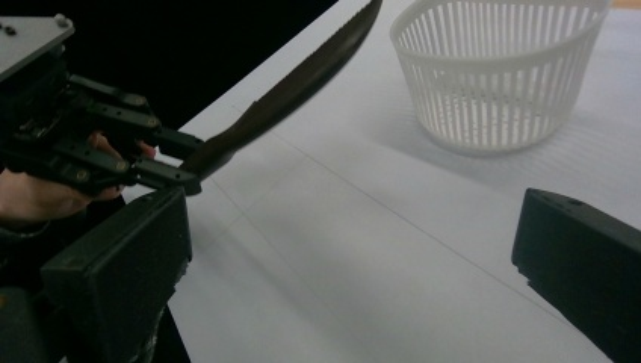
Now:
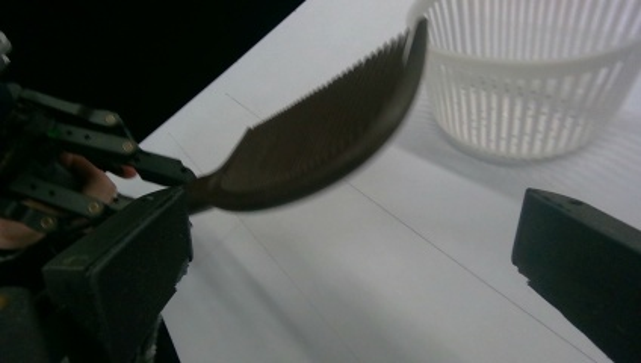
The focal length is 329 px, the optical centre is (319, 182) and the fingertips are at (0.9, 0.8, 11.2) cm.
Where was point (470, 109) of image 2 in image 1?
[446, 106]
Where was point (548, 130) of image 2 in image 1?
[513, 122]
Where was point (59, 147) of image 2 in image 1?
[94, 123]
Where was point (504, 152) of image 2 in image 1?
[477, 144]
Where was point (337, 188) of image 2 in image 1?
[330, 181]
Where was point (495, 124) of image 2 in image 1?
[468, 120]
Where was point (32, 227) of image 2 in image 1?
[68, 181]
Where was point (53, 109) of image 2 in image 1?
[94, 90]
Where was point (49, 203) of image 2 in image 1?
[83, 161]
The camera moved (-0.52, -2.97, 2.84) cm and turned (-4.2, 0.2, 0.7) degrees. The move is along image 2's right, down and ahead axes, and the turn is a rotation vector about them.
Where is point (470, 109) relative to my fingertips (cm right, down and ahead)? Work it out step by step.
Match in image 1: (446, 106)
Lens distortion: small
Corrected for the turn = (446, 106) rotated by (4.2, -0.2, -0.7) degrees = (446, 79)
Shift in y = 79 − 109 = -30 px
Pixels from centre = 79 − 182 = -103 px
Depth = (focal length × move down − pixels from centre × move ahead) / shift = (329 × (-2.97) − (-103) × 2.84) / (-30) = (-977.13 − (-292.52)) / (-30) = -684.61 / (-30) = 22.8 cm
Right of the camera = (x − centre x) × depth / focal length = (470 − 319) × 22.8 / 329 = 10.5 cm
Down from the camera = (y − centre y) × depth / focal length = (109 − 182) × 22.8 / 329 = -5.1 cm
Offset = (right, down, depth) − fingertips = (10.5, -5.1, 22.8) − (0.9, 0.8, 11.2) = (9.6, -5.9, 11.6) cm
Between the fingers? no
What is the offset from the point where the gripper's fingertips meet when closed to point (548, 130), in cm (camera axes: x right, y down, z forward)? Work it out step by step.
Match in image 1: (513, 122)
Lens distortion: small
Corrected for the turn = (513, 122) rotated by (4.2, -0.2, -0.7) degrees = (514, 94)
Shift in y = 94 − 130 = -36 px
Pixels from centre = 94 − 182 = -88 px
Depth = (focal length × move down − pixels from centre × move ahead) / shift = (329 × (-2.97) − (-88) × 2.84) / (-36) = (-977.13 − (-249.92)) / (-36) = -727.21 / (-36) = 20.2 cm
Right of the camera = (x − centre x) × depth / focal length = (548 − 319) × 20.2 / 329 = 14.1 cm
Down from the camera = (y − centre y) × depth / focal length = (130 − 182) × 20.2 / 329 = -3.2 cm
Offset = (right, down, depth) − fingertips = (14.1, -3.2, 20.2) − (0.9, 0.8, 11.2) = (13.2, -4.0, 9.0) cm
Between the fingers? no
